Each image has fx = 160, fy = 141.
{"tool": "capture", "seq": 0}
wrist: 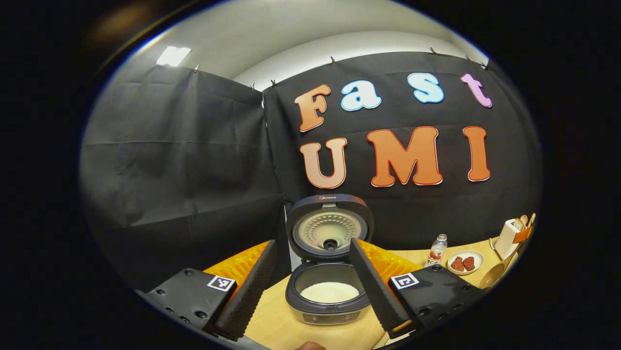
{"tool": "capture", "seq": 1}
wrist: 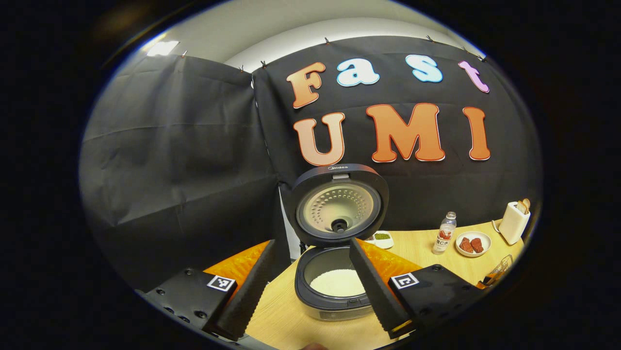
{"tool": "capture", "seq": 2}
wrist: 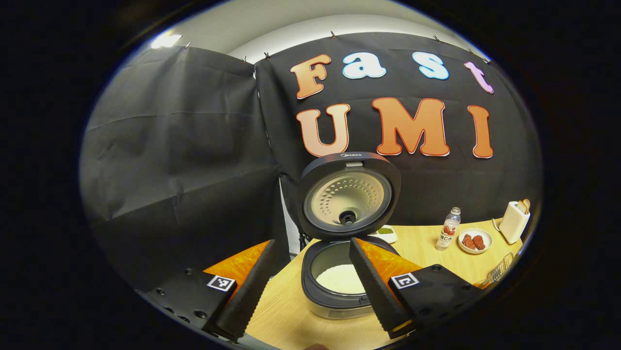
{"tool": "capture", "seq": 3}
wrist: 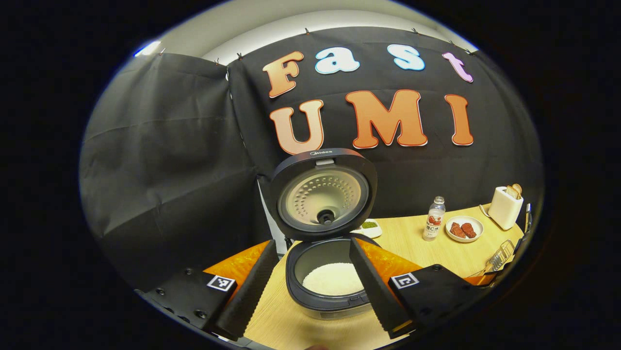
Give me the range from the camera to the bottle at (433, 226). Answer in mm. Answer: About 394 millimeters
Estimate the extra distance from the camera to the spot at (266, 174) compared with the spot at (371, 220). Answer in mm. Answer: About 346 millimeters
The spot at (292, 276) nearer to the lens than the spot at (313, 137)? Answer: Yes
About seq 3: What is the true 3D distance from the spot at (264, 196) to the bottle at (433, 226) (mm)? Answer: About 1059 millimeters
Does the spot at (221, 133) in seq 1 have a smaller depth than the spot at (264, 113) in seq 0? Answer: Yes
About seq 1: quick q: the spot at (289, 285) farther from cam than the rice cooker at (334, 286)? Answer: Yes
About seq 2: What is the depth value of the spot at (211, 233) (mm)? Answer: About 569 millimeters
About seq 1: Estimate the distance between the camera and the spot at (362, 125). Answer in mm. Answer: About 709 millimeters
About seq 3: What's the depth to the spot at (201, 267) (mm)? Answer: About 482 millimeters
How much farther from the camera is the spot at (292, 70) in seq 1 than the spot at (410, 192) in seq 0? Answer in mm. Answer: 237 millimeters
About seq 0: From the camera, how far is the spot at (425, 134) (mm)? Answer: About 579 millimeters
